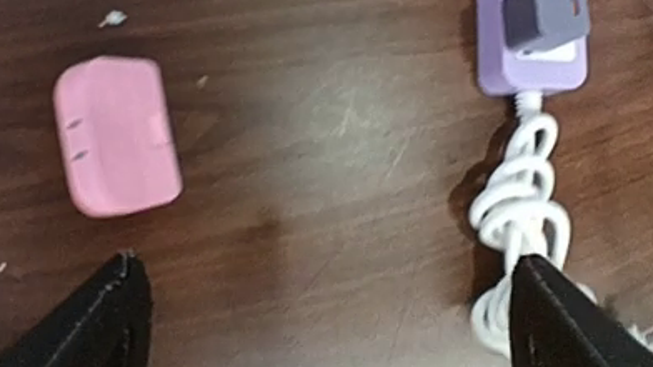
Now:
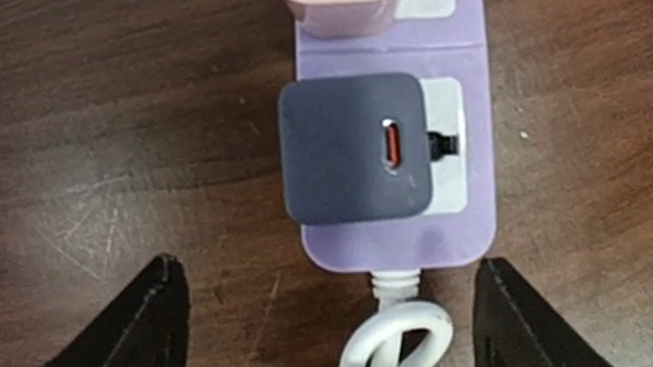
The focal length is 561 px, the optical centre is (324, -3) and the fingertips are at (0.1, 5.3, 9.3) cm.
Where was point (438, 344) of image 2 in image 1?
[550, 141]
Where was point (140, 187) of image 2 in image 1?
[380, 52]
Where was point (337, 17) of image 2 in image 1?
out of view
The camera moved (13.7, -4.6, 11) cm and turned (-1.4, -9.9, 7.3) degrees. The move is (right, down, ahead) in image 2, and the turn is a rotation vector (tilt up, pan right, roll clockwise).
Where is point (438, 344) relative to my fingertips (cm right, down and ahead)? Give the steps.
Same point in image 1: (550, 141)
Lens distortion: too large to triangulate
Depth by eye ~ 13.7 cm
Right of the camera ~ 3.3 cm
Down from the camera ~ 9.9 cm
Offset = (right, down, depth) - fingertips = (3.3, 9.9, 13.7) - (0.1, 5.3, 9.3) = (3.2, 4.6, 4.4) cm
Is that point where the fingertips would close? no
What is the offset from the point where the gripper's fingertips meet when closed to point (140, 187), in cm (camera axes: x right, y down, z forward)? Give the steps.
Same point in image 1: (380, 52)
Lens distortion: noticeable, but triangulation still works here
With the camera's turn undone = (380, 52) rotated by (1.4, 9.9, -7.3) degrees = (486, 26)
Parallax in x = 486 - 140 = 346 px
Pixels from centre = 486 - 324 = 162 px
Depth = (focal length * move right - pixels from centre * move ahead) / parallax = (561 * 13.7 - 162 * 11) / 346 = (7685.7 - 1782) / 346 = 5903.7 / 346 = 17.1 cm
Right of the camera ~ -6.0 cm
Down from the camera ~ 6.3 cm
Offset = (right, down, depth) - fingertips = (-6.0, 6.3, 17.1) - (0.1, 5.3, 9.3) = (-6.1, 1.0, 7.8) cm
Is that point where the fingertips would close? no
